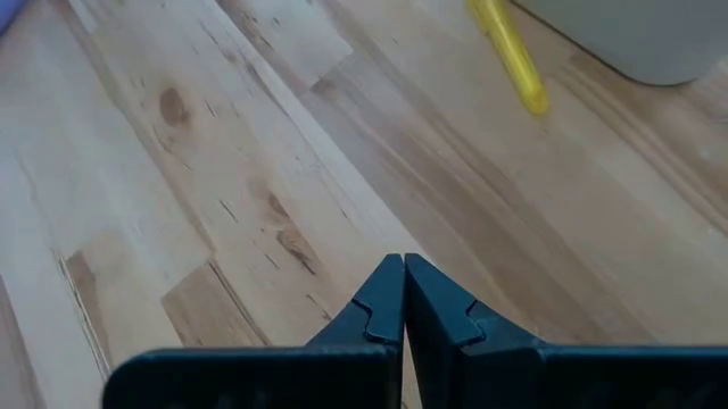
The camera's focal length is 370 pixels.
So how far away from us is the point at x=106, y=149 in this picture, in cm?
24.3cm
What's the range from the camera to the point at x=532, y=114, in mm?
183mm
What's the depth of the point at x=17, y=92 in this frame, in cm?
27.6cm
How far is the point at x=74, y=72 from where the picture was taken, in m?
0.268m
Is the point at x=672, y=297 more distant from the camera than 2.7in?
Yes
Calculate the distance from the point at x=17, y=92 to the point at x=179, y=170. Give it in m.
0.170m
